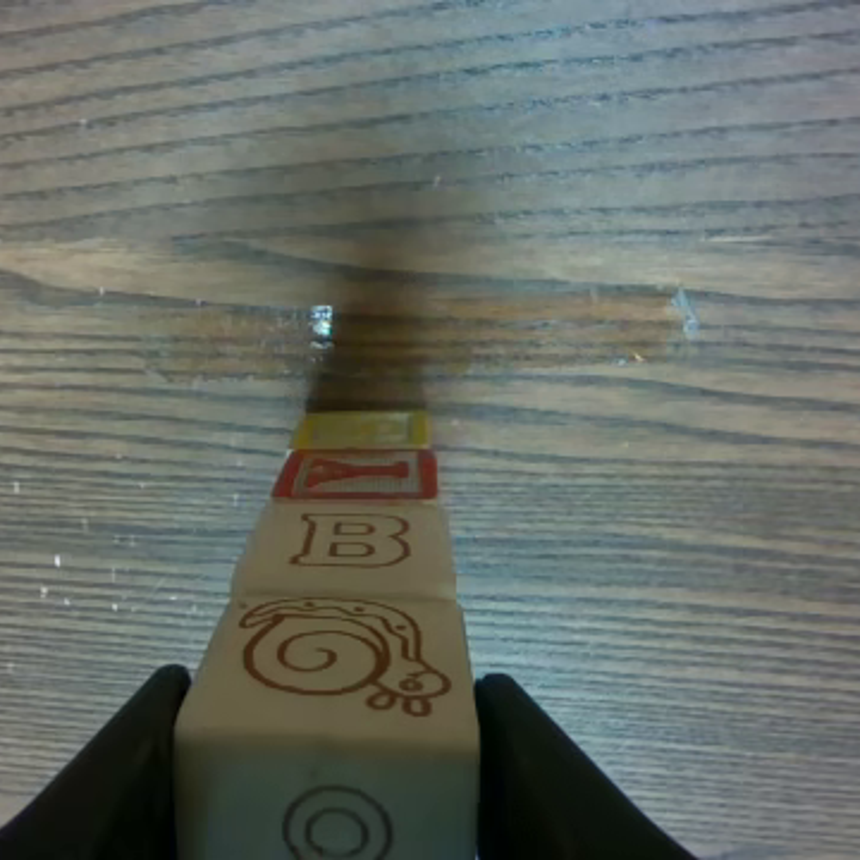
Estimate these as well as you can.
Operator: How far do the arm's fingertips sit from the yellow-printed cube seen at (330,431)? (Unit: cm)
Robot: roughly 8.9cm
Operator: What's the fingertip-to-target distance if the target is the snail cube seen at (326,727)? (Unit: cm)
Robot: Around 2.1cm to the snail cube seen at (326,727).
